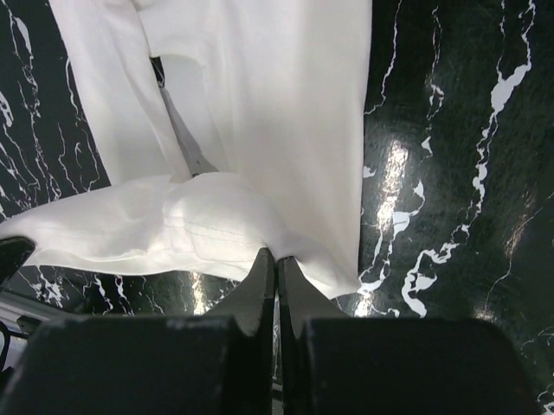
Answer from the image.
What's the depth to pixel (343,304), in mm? 322 millimetres
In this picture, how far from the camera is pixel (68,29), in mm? 261 millimetres
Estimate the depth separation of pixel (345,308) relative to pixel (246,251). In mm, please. 157 millimetres
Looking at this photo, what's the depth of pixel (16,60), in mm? 301 millimetres
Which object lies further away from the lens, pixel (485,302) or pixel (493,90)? Pixel (485,302)
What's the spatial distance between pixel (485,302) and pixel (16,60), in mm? 455 millimetres
